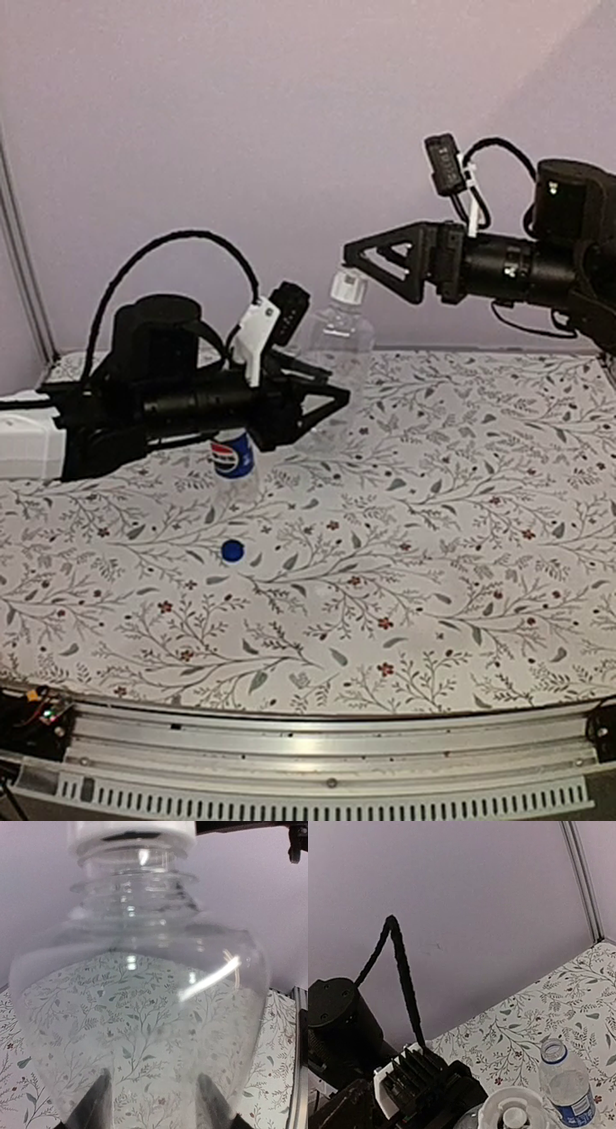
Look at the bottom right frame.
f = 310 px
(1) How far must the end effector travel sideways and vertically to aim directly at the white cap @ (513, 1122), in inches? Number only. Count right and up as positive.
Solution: [0.2, -1.2]
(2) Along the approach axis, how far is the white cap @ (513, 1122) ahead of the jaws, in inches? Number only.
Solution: 0.3
